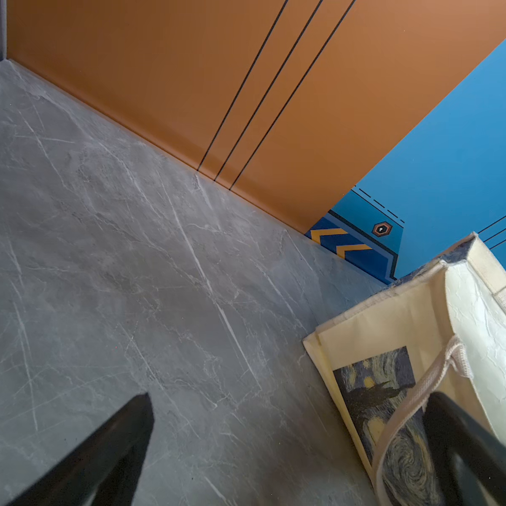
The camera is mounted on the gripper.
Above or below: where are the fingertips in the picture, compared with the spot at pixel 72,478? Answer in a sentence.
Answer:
The fingertips appear above the spot at pixel 72,478 in the picture.
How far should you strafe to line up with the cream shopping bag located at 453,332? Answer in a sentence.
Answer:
Measured sideways from the fingers, the position of the cream shopping bag located at 453,332 is 156 millimetres to the right.
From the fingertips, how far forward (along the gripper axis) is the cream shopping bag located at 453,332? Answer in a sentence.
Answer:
Projected onto the approach axis, the distance from the fingertips to the cream shopping bag located at 453,332 comes to 146 millimetres.
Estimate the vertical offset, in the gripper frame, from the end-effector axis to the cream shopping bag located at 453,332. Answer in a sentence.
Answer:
The gripper's vertical error to the cream shopping bag located at 453,332, expressed in its own frame, is 103 millimetres down.
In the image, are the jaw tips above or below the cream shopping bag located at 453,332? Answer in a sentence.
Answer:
The jaw tips appear below the cream shopping bag located at 453,332 in the image.
